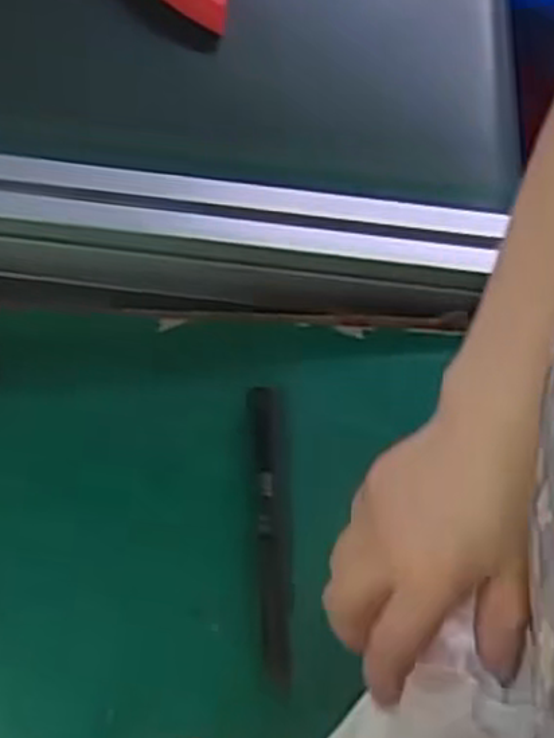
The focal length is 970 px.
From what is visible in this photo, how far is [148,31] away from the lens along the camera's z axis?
22.96 inches

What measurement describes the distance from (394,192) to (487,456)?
201 mm

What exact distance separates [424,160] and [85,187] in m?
0.200

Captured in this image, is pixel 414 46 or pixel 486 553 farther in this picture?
pixel 414 46

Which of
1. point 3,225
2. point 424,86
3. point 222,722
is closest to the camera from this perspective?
point 222,722

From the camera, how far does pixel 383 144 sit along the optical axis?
23.00 inches

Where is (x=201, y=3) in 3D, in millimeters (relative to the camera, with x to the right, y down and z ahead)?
(-46, -224, 578)

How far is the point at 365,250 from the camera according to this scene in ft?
1.742

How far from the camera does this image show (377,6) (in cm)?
66.2

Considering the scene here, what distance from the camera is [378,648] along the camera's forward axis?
419mm

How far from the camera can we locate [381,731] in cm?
44.2

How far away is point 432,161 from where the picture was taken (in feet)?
1.866

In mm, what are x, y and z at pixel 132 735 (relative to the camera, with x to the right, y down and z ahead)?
(-67, 169, 463)

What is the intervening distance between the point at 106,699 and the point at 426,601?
0.543 ft

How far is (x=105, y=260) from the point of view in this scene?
54.7 cm

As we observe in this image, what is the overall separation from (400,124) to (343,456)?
0.720 ft

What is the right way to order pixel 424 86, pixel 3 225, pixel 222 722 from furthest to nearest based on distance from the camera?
pixel 424 86, pixel 3 225, pixel 222 722

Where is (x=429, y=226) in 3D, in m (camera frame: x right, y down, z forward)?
(0.086, -0.081, 0.549)

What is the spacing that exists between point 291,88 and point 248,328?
0.533 feet

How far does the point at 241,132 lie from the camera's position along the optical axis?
0.565 metres

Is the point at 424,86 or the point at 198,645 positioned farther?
the point at 424,86

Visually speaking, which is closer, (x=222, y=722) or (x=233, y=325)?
(x=222, y=722)

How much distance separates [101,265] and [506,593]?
0.916 feet
